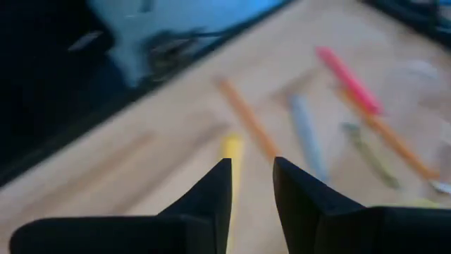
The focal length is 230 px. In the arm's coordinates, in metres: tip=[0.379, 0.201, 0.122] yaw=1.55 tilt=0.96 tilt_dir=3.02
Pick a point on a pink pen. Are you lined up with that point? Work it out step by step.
Pink pen: pixel (345, 76)
Spot straight below the gripper: (220, 224)
Offset right in the picture ≈ 0.184 m
Offset up in the picture ≈ 0.214 m
Picture right, in the arm's axes = (cos(yaw), sin(yaw)) = (cos(1.55), sin(1.55)) = (0.021, 1.000)
Picture up, in the arm's axes = (-sin(yaw), cos(yaw)) = (-1.000, 0.021)
Move = offset right * picture right + offset up * picture up = 0.184 * (0.021, 1.000) + 0.214 * (-1.000, 0.021) = (-0.210, 0.188) m
New position = tip + move = (0.379, 0.201) + (-0.210, 0.188) = (0.169, 0.389) m
Length of the move = sqrt((-0.210)^2 + 0.188^2) = 0.282 m
Lined up (within 0.02 m)? 0.282 >= 0.02, so no
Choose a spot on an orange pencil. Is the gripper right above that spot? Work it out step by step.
Orange pencil: pixel (376, 124)
Spot straight below the gripper: (220, 224)
Offset right in the picture ≈ 0.207 m
Offset up in the picture ≈ 0.131 m
Picture right, in the arm's axes = (cos(yaw), sin(yaw)) = (cos(1.55), sin(1.55)) = (0.021, 1.000)
Picture up, in the arm's axes = (-sin(yaw), cos(yaw)) = (-1.000, 0.021)
Move = offset right * picture right + offset up * picture up = 0.207 * (0.021, 1.000) + 0.131 * (-1.000, 0.021) = (-0.127, 0.210) m
New position = tip + move = (0.379, 0.201) + (-0.127, 0.210) = (0.252, 0.411) m
Length of the move = sqrt((-0.127)^2 + 0.210^2) = 0.245 m
Lined up (within 0.02 m)? 0.245 >= 0.02, so no
